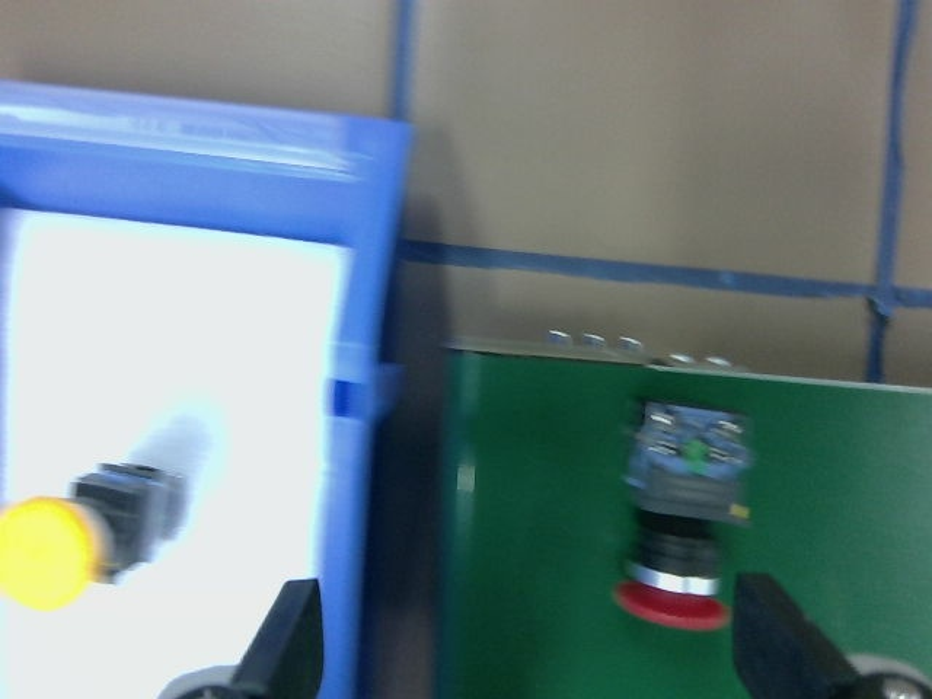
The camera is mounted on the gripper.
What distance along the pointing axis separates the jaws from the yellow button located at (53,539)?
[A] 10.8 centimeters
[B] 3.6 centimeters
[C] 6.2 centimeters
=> [C]
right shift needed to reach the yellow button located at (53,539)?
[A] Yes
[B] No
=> [B]
